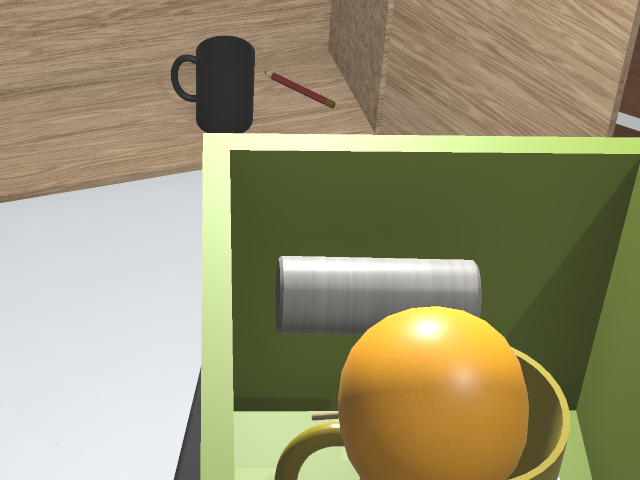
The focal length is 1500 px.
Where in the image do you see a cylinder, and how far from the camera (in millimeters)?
[367,291], 619 millimeters

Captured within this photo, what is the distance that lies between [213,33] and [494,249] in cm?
150.7

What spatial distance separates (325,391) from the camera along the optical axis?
738 millimetres

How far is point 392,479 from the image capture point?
21.04 inches

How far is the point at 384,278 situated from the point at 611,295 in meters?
0.130

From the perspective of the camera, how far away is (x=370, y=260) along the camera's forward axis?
2.065 ft

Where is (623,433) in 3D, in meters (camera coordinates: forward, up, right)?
(0.672, -0.087, 0.136)

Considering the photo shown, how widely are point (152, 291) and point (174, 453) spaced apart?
0.258 m

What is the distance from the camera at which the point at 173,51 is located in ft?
7.008

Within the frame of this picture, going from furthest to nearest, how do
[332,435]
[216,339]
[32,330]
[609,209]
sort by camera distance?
[32,330]
[609,209]
[332,435]
[216,339]

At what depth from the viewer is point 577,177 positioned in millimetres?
652

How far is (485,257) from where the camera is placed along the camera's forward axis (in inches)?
26.85

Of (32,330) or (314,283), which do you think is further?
(32,330)

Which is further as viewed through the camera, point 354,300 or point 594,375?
point 594,375

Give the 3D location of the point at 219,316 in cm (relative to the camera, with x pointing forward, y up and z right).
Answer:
(55.9, -2.9, -3.7)

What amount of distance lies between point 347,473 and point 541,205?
16.3 cm

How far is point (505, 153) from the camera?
64.1cm

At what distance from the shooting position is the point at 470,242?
0.675m
